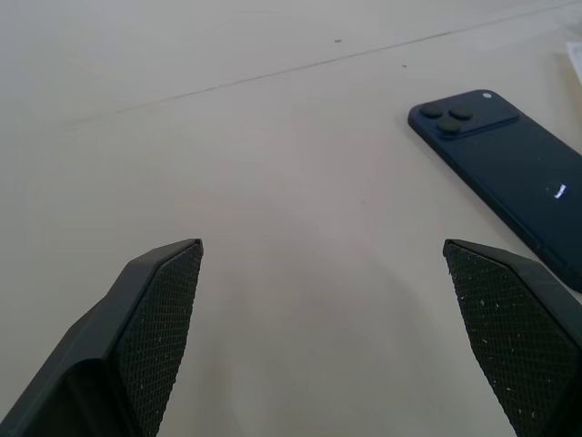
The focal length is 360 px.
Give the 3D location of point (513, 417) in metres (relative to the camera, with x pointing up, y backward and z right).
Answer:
(-0.039, -0.071, 0.044)

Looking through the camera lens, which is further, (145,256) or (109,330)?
(145,256)

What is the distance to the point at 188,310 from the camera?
3.59 inches

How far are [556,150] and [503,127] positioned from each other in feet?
0.12

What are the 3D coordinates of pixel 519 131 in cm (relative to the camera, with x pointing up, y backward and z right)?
(6.0, -23.8, 15.3)

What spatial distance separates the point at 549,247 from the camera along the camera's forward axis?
0.17 m

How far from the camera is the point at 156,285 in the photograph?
7.1 centimetres

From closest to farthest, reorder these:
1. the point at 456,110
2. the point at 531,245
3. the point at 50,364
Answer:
the point at 50,364 → the point at 531,245 → the point at 456,110

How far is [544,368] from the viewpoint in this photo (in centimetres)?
6.2

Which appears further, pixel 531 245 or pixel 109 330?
pixel 531 245

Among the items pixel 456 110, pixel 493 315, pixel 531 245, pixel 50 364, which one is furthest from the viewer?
pixel 456 110

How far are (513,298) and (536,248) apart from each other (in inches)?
5.18

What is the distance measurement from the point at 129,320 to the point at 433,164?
21.9 cm

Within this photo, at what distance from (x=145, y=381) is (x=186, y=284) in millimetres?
29

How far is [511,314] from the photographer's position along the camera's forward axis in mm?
72

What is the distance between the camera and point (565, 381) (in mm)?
60

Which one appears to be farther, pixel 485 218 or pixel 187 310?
pixel 485 218

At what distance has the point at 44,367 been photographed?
0.187 ft

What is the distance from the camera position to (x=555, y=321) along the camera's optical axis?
0.196 ft

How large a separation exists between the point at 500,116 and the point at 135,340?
0.877ft

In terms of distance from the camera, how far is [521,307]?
2.70 inches

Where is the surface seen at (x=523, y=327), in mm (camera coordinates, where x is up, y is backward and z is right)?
(-21, -68, 45)

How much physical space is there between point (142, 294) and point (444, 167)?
0.21 meters
